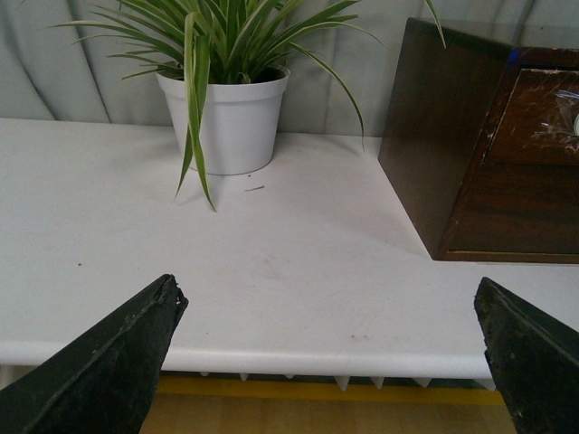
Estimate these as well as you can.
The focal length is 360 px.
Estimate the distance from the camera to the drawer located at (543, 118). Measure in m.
It's roughly 0.305 m from the lens.
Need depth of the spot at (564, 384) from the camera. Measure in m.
Roughly 0.071 m from the viewpoint.
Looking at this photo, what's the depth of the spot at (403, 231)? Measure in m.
That's 0.432 m.
